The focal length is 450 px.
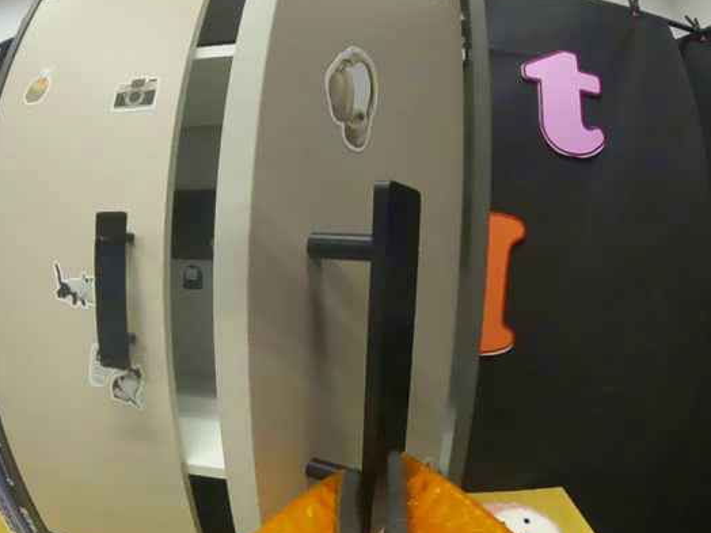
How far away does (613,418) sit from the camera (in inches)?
28.21

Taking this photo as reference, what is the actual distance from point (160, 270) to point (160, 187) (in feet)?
0.221

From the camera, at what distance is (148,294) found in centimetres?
28.7

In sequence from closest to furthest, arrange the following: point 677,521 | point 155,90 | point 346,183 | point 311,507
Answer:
1. point 311,507
2. point 346,183
3. point 155,90
4. point 677,521

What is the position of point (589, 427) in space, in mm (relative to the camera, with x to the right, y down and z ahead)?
(469, 361, 722)

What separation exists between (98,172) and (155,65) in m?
0.105

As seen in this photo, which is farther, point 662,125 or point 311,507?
point 662,125

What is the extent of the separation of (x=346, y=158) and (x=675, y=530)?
1182 millimetres

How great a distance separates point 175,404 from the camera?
303 mm

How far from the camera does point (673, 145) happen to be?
0.720 m

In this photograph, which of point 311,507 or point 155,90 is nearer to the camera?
point 311,507

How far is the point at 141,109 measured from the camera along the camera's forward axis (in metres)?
0.283

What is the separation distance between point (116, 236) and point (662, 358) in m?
0.937

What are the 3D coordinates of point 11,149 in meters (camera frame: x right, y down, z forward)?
(-0.310, -0.125, 0.288)

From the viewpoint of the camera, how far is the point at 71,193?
11.28 inches

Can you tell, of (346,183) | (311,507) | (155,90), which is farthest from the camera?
(155,90)

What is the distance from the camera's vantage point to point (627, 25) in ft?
2.406

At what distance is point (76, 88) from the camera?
28.5cm

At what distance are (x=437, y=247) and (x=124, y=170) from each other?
23.4 centimetres

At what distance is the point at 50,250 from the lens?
0.289 m

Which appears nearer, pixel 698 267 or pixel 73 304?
pixel 73 304

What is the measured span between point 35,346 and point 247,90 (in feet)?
1.075

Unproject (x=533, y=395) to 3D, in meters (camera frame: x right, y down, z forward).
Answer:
(0.337, 0.273, 0.736)
